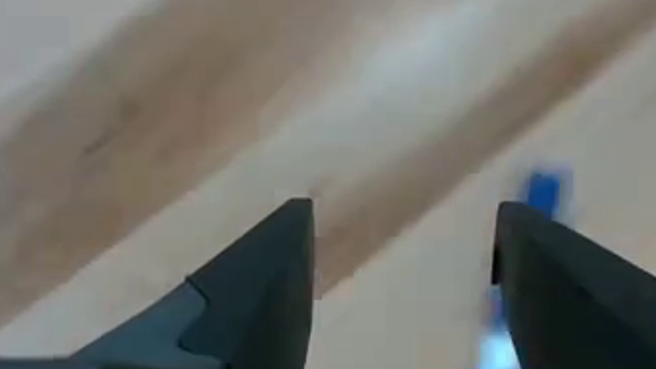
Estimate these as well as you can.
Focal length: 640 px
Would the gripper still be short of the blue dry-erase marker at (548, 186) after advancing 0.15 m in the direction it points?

no

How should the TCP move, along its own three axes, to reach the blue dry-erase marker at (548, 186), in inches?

right by 1.8 in; down by 1.1 in; forward by 3.1 in

